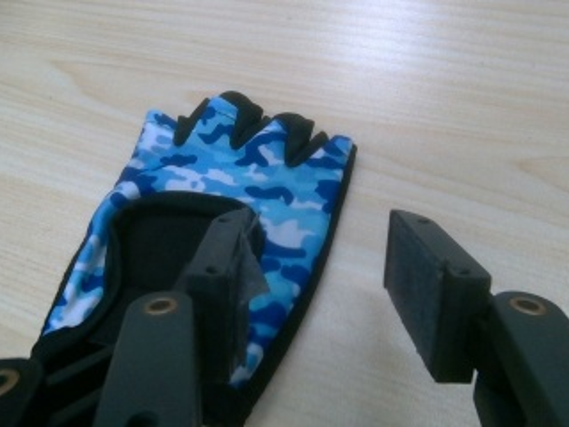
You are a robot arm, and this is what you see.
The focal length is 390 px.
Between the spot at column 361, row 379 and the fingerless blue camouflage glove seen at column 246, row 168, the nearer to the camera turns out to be the spot at column 361, row 379.
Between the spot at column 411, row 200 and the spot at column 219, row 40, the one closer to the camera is the spot at column 411, row 200.
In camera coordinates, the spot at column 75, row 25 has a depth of 22.1 centimetres.
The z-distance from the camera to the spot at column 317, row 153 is 15.0 centimetres.
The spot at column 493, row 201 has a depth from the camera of 14.5 centimetres.
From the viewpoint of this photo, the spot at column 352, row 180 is 15.5 centimetres away.
